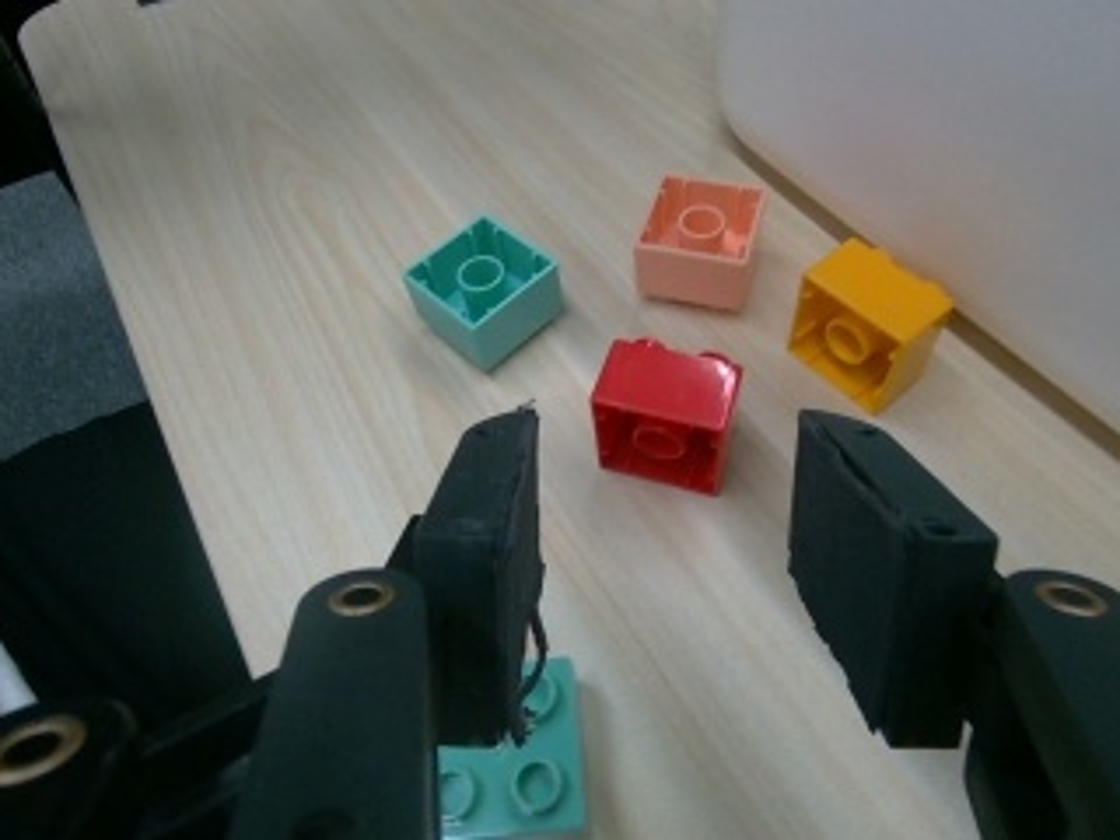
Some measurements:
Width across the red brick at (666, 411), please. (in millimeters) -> Approximately 32 millimetres
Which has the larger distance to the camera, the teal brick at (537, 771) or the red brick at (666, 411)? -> The red brick
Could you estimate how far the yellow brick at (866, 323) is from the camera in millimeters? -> Approximately 189 millimetres
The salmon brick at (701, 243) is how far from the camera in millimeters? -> Approximately 212 millimetres
